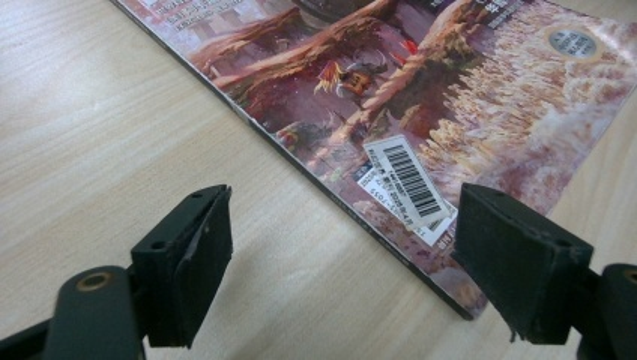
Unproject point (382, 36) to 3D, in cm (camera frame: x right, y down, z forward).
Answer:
(3.3, -7.5, 17.0)

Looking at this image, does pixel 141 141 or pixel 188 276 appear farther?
pixel 141 141

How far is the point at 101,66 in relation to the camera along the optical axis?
0.513 ft

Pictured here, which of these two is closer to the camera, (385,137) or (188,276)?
(188,276)

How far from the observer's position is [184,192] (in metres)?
0.13

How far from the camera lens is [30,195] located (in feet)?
0.40

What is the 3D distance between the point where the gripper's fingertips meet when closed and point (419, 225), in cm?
2.9

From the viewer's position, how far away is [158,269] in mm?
61

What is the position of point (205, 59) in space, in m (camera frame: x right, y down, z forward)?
(-0.054, -0.057, 0.153)

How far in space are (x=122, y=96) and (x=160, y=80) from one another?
0.02 metres

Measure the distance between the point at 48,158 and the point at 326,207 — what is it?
114 mm

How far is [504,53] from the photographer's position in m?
0.17

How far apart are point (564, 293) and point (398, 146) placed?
8.3 cm

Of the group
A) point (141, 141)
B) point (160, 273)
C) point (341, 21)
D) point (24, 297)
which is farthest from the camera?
point (341, 21)

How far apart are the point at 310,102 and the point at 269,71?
2.7 cm

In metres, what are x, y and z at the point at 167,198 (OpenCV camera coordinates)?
(-0.058, 0.007, 0.125)

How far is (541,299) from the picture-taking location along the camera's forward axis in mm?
64

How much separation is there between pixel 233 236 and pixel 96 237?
49mm

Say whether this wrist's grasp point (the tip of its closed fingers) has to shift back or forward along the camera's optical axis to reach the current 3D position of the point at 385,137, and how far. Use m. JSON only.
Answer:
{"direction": "forward", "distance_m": 0.023}

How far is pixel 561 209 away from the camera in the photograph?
5.25 inches

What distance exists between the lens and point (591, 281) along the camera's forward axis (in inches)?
2.43

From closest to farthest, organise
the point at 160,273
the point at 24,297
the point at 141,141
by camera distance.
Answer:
the point at 160,273 < the point at 24,297 < the point at 141,141

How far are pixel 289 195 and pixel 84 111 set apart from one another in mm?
100

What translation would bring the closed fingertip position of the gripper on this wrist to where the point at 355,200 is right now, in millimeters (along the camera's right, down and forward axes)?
(4, 0, 8)

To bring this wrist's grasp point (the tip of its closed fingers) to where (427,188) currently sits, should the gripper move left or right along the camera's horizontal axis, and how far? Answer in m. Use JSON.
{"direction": "right", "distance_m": 0.032}

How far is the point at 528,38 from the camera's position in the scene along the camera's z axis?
0.18 m

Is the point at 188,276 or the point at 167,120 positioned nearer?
the point at 188,276
